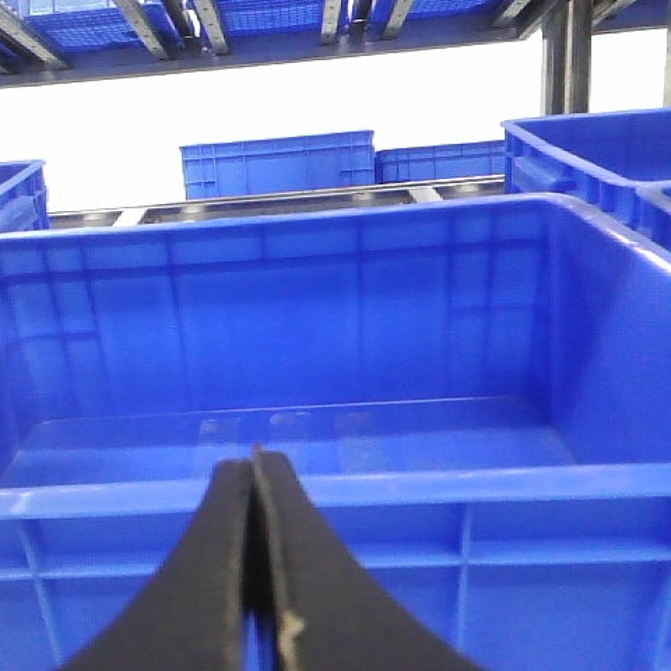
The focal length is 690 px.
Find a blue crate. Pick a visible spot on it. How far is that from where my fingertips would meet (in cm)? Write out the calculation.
Where the fingertips would meet: at (256, 508), depth ≈ 11.7 cm
Blue crate: at (337, 160), depth ≈ 153.7 cm
Forward = object depth − fingertip depth = 153.7 − 11.7 = 142.0 cm
Right of the fingertips ≈ 21.7 cm
Down from the fingertips ≈ -38.8 cm
Straight-line distance = √(forward² + right² + down²) = √(142.0² + 21.7² + (-38.8)²) = 148.8 cm
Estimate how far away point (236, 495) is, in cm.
9.7
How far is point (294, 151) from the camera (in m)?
1.538
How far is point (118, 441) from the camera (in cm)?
53.8
